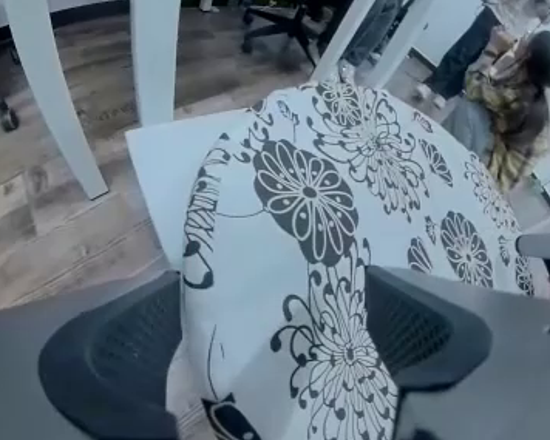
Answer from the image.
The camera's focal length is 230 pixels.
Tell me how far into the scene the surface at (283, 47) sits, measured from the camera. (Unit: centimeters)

I'd estimate 103.6 cm.

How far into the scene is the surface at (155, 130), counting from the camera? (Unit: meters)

Approximately 0.157 m.

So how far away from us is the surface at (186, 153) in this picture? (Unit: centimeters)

Looks like 16.0 cm.

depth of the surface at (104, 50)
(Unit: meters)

I'd say 0.638 m.

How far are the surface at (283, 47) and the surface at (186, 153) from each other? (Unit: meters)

Approximately 1.248 m.

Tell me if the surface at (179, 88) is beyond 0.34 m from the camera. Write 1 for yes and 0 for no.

1

